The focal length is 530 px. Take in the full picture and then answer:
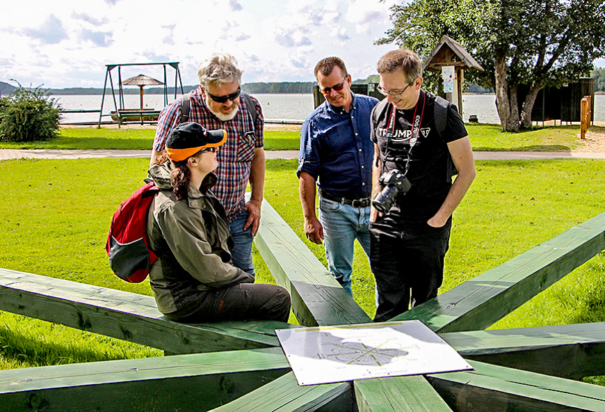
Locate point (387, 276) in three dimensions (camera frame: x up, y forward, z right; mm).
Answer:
(-425, 3180, 513)

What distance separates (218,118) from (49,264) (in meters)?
3.62

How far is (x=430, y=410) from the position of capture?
1799 millimetres

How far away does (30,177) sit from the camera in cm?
1116

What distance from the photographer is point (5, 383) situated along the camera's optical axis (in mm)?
2092

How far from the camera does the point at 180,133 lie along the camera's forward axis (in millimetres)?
2576

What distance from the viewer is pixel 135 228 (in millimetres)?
2521

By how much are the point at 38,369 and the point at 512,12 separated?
20.6 meters

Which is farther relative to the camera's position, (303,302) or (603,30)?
(603,30)

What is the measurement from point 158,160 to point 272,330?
106 centimetres

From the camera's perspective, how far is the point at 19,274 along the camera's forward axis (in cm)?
328

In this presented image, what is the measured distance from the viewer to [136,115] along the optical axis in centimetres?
2405

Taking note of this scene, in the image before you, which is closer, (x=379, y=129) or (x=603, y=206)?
(x=379, y=129)

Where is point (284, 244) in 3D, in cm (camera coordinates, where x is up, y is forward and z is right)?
(-29, 391, -13)

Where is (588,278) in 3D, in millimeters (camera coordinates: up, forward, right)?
(-706, 5129, 2782)

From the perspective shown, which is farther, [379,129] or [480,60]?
[480,60]

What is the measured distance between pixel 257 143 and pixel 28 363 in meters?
2.19

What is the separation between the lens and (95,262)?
19.4ft

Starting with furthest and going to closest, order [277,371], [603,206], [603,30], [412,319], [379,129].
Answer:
[603,30] → [603,206] → [379,129] → [412,319] → [277,371]

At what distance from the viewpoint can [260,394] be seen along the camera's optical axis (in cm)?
194

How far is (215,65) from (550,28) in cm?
2013

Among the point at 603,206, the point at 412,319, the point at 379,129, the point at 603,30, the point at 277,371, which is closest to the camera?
the point at 277,371

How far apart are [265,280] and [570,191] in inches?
258
